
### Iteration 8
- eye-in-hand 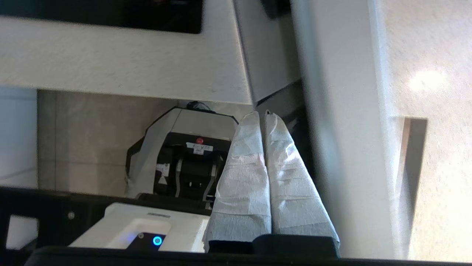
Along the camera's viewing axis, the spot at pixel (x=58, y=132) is 1.172 m out.

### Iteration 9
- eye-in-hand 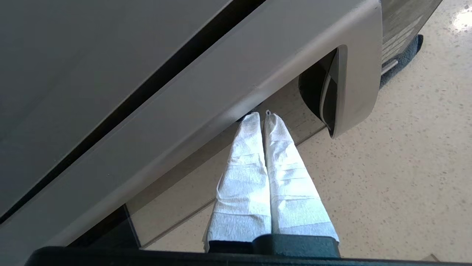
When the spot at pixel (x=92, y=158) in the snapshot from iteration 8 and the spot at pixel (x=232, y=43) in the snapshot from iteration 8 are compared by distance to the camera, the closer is the spot at pixel (x=232, y=43) in the snapshot from iteration 8.
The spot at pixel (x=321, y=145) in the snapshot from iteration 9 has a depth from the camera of 0.347 m.
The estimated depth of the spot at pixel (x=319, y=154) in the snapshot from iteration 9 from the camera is 0.347 m.
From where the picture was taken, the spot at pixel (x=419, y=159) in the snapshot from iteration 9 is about 0.307 m away.
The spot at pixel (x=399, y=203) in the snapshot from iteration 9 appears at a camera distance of 0.308 m.
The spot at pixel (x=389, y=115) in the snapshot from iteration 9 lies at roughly 0.324 m from the camera.
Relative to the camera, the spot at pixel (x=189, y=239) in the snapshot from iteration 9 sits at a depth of 0.402 m.
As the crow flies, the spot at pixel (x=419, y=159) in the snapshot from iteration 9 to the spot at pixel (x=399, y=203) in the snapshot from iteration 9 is 0.063 m.
